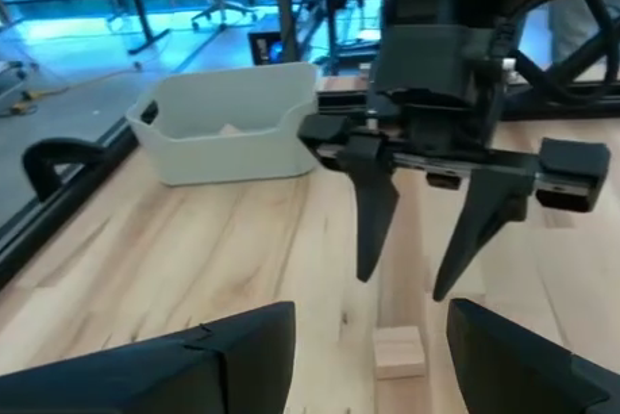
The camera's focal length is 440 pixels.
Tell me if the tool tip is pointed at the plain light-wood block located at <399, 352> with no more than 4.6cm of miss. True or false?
false

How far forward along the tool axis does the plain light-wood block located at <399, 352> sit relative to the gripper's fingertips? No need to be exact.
6in

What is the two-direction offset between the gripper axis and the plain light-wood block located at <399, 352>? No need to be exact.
right 1in; down 4in

